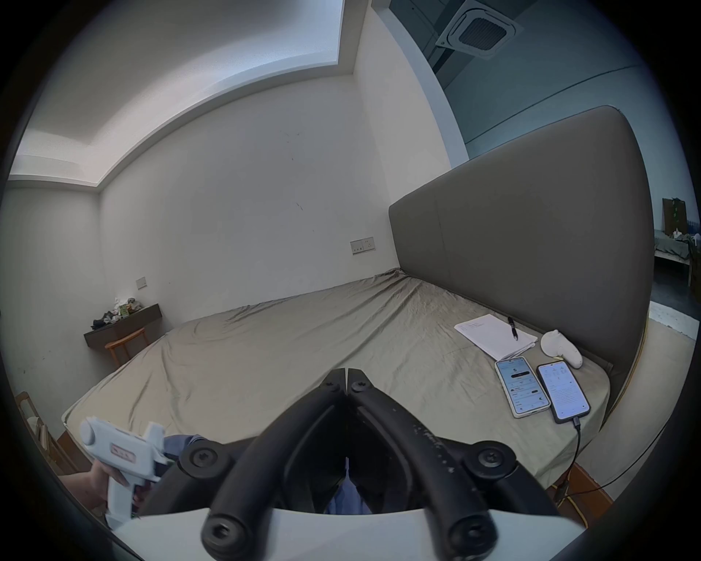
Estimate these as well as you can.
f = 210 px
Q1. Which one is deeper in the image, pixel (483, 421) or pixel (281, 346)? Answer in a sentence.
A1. Of pixel (281, 346) and pixel (483, 421), the one sitting further away is pixel (281, 346).

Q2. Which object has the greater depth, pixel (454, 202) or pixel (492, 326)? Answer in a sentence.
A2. In this photo, of pixel (454, 202) and pixel (492, 326), the more distant one is pixel (454, 202).

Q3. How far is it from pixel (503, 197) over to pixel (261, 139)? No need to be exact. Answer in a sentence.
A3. A straight line from pixel (503, 197) to pixel (261, 139) would be 1595 mm long.

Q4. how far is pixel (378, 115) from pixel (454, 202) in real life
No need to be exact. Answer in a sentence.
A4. The Euclidean distance from pixel (454, 202) to pixel (378, 115) measures 1110 mm.

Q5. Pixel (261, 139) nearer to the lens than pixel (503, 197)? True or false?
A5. false

